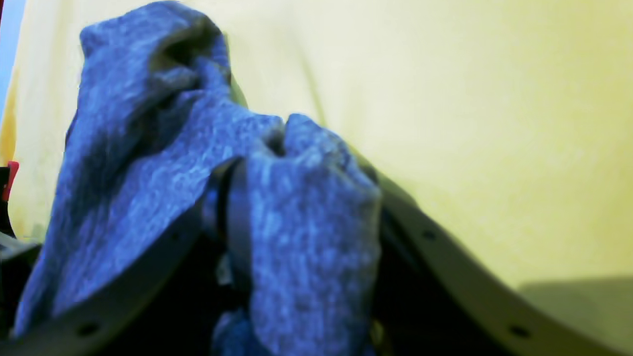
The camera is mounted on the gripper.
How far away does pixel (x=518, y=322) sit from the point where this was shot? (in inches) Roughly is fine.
~2 in.
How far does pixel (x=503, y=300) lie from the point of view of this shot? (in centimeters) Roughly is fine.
~6 cm.
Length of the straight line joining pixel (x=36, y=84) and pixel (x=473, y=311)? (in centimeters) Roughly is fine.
~52 cm.
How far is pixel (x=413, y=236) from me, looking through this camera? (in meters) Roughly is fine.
~0.08 m.
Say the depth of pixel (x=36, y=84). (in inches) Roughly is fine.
~17 in.
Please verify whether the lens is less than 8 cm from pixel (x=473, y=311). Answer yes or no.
Yes.
